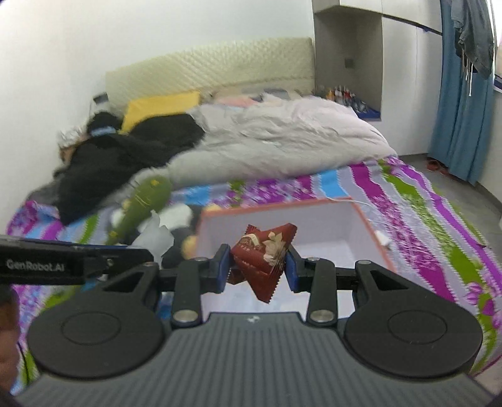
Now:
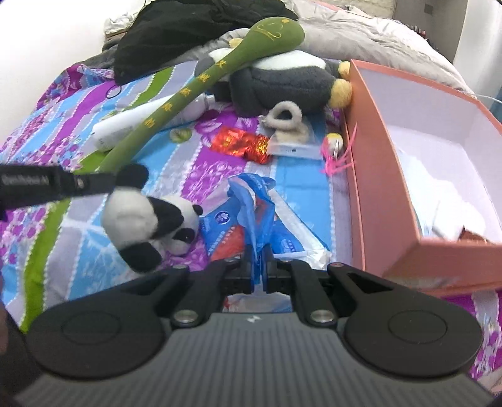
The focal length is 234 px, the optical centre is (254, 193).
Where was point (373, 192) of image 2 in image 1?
hidden
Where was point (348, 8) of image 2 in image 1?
[261, 98]
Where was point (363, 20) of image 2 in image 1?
[270, 111]
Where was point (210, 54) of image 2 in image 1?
[111, 216]
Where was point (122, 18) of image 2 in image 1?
[71, 132]
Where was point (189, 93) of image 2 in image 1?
hidden
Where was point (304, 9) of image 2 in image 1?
[214, 117]
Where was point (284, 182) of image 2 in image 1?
hidden
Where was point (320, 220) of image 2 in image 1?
hidden
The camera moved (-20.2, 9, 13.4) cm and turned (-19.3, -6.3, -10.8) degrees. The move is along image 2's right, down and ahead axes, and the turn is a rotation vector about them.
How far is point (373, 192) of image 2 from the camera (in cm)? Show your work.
In image 1: hidden, so can't triangulate
Depth by eye ≈ 20.0 cm
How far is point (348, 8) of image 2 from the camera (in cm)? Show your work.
In image 1: (261, 98)
Lens distortion: too large to triangulate
Depth by eye ≈ 92.3 cm
